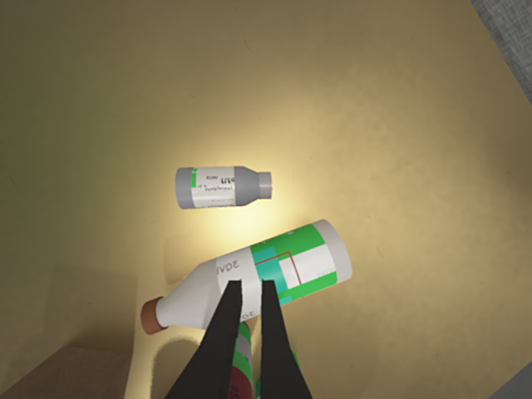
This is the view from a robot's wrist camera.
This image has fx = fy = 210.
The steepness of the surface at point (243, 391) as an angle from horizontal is 90°.
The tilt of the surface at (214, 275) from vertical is 44°.
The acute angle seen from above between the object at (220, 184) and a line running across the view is 2°.
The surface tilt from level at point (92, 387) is 90°.
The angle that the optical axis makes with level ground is 85°.
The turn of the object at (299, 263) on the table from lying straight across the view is 19°.
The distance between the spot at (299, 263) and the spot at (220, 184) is 10.3 centimeters.
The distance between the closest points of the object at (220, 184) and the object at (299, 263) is 3.8 centimeters.
